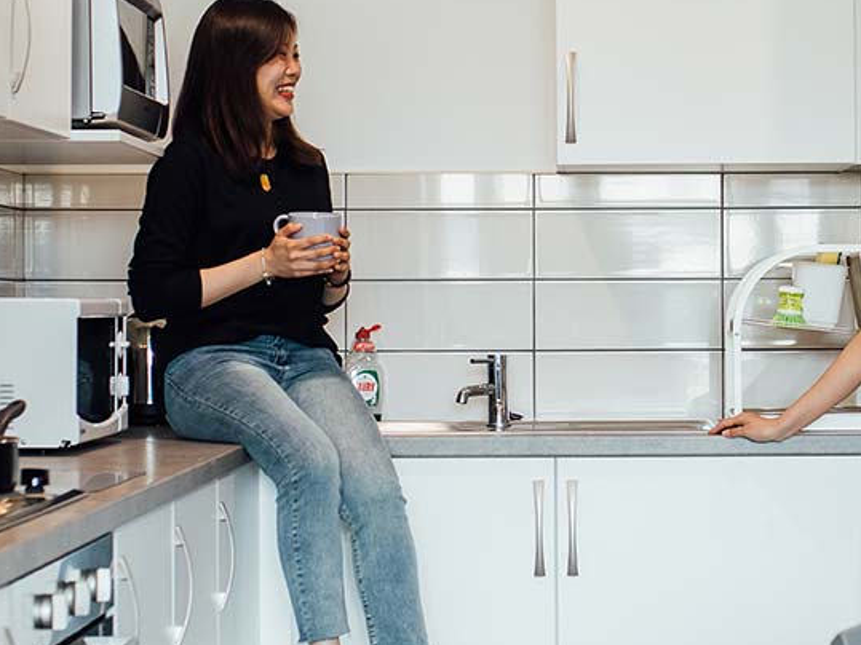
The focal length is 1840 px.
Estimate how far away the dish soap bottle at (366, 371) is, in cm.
338.9
